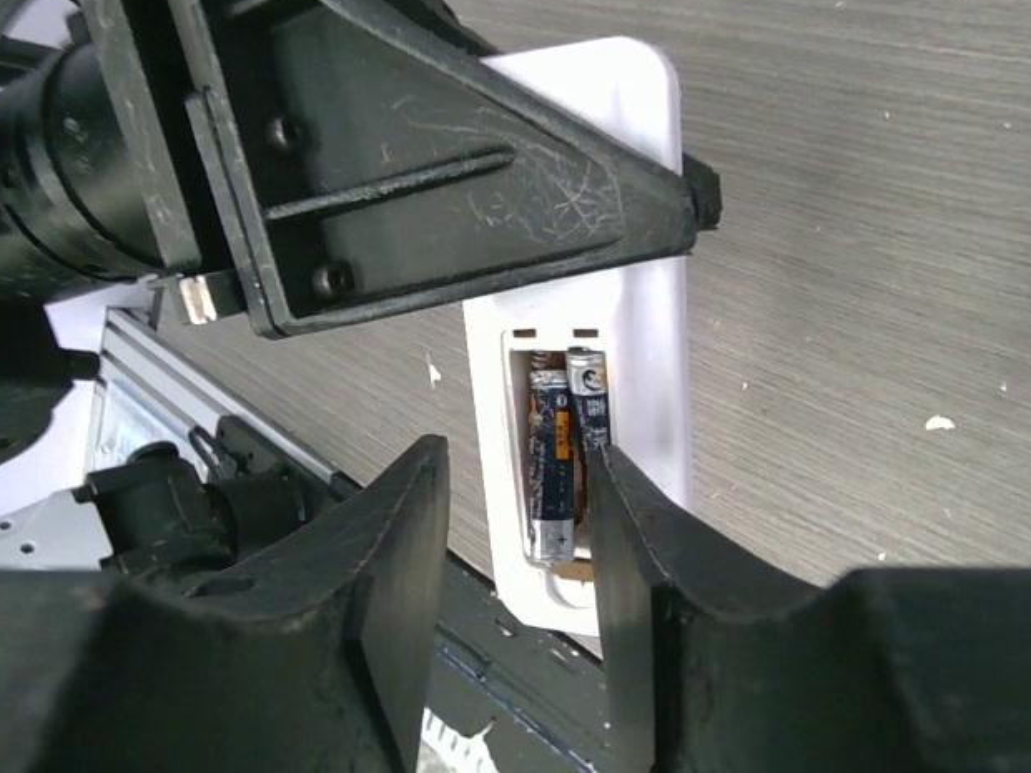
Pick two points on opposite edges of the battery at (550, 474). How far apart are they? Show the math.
True span ~ 4.3 cm
Edges: (550, 369), (550, 564)
Span in pixels = 564 - 369 = 195 px
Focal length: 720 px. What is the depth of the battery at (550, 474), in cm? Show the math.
Depth = focal length * true span / span in pixels = 720 * 4.3 / 195 = 15.9 cm
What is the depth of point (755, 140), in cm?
33.3
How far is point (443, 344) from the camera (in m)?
0.449
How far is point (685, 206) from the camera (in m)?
0.125
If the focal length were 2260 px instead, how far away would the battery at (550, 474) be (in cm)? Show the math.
Depth = focal length * true span / span in pixels = 2260 * 4.3 / 195 = 49.8 cm
